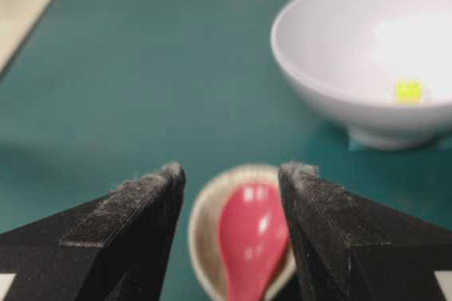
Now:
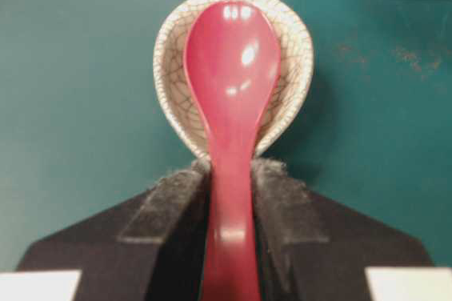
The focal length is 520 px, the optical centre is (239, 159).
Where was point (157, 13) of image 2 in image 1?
[198, 187]
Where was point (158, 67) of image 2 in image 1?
[192, 238]
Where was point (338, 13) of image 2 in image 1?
[343, 172]
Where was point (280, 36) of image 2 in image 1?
hidden
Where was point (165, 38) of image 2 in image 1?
[197, 214]
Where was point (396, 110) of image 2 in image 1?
hidden
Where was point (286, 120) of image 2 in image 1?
[287, 275]
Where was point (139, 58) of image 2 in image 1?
[184, 226]
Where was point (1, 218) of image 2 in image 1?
out of view
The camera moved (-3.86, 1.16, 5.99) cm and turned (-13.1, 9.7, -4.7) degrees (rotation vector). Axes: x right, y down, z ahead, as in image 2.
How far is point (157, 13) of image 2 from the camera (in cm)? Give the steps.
Same point in image 1: (198, 187)
Lens distortion: small
Without the rotation = (198, 187) rotated by (13.1, -9.7, 4.7) degrees = (108, 59)
Parallax in x = 108 - 157 = -49 px
Pixels from centre = 108 - 239 = -131 px
Depth = (focal length * move right - pixels from centre * move ahead) / parallax = (520 * (-3.86) - (-131) * 5.99) / (-49) = (-2007.2 - (-784.69)) / (-49) = -1222.51 / (-49) = 24.9 cm
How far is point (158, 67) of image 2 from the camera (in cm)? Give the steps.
Same point in image 1: (192, 238)
Lens distortion: small
Without the rotation = (192, 238) rotated by (13.1, -9.7, 4.7) degrees = (100, 111)
Parallax in x = 100 - 158 = -58 px
Pixels from centre = 100 - 239 = -139 px
Depth = (focal length * move right - pixels from centre * move ahead) / parallax = (520 * (-3.86) - (-139) * 5.99) / (-58) = (-2007.2 - (-832.61)) / (-58) = -1174.59 / (-58) = 20.3 cm
